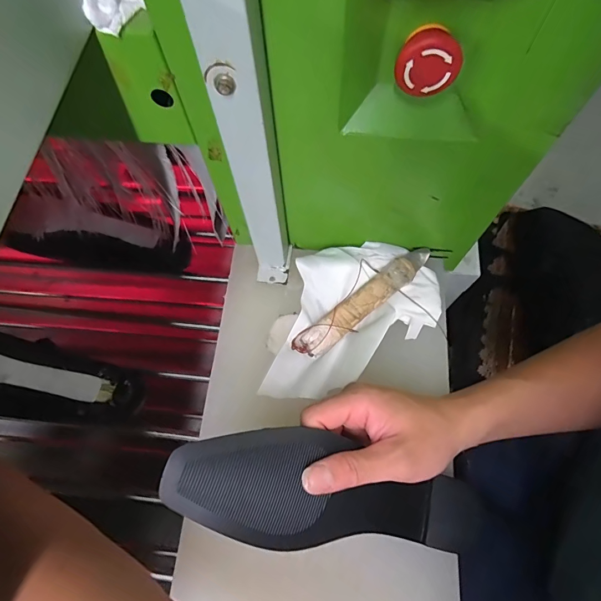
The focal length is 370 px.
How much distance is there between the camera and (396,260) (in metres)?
0.39

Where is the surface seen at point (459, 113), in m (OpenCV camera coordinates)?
(0.111, -0.131, 0.261)

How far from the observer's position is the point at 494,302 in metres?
0.64

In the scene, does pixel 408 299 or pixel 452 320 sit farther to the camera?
pixel 452 320

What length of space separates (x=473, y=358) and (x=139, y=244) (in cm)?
53.8

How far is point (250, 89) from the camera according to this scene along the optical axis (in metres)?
0.21

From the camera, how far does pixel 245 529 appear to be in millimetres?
254

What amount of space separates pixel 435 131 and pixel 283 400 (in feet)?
0.87

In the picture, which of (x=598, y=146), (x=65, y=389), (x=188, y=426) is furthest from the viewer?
(x=598, y=146)

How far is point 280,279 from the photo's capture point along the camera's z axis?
0.42m

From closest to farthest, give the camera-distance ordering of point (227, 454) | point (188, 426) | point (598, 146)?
point (227, 454) < point (188, 426) < point (598, 146)

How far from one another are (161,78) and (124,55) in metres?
0.02

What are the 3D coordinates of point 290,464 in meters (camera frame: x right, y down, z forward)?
(-0.007, 0.119, 0.273)

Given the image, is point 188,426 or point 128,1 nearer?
point 128,1

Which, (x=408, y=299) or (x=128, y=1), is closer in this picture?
(x=128, y=1)

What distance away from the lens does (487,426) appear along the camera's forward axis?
0.30 meters

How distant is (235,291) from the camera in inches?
16.30

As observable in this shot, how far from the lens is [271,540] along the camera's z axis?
26.1 cm

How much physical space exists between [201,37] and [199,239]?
344 millimetres

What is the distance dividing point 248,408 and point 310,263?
159 millimetres

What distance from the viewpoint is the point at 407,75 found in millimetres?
229

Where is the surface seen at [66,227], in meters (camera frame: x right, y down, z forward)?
(-0.281, -0.088, 0.450)

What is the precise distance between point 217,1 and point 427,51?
0.392 ft
